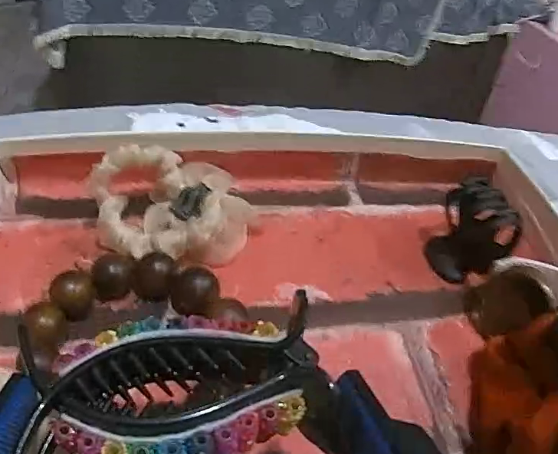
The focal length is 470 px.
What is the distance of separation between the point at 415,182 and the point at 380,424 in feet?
0.796

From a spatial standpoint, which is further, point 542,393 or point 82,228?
point 82,228

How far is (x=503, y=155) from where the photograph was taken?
311 millimetres

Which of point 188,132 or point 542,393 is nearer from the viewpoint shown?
point 542,393

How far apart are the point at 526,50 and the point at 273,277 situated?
6.014 ft

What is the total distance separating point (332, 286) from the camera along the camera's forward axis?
0.232 metres

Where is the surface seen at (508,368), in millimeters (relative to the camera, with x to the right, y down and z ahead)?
(103, 59, 184)

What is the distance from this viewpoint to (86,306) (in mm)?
185

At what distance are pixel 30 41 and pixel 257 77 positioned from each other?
156.5cm

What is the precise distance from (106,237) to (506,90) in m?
1.933

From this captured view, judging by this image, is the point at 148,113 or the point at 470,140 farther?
the point at 470,140

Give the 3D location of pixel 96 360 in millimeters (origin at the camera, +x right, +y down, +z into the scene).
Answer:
(-42, 31, 101)

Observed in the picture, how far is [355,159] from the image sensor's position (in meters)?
0.293

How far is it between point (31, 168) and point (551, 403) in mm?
280

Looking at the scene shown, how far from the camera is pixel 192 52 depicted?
1.338 meters

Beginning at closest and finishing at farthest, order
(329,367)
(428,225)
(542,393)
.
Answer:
(542,393)
(329,367)
(428,225)

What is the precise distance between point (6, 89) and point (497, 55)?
211.3 cm

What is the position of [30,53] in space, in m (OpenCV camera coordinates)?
(-1.251, -0.934, 2.093)

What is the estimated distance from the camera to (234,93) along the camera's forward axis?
1489mm

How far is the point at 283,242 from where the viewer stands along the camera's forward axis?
0.248m

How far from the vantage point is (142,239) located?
0.692ft

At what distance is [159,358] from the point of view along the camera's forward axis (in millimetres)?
107

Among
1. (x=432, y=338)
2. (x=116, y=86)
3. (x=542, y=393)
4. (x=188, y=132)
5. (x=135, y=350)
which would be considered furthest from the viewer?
(x=116, y=86)
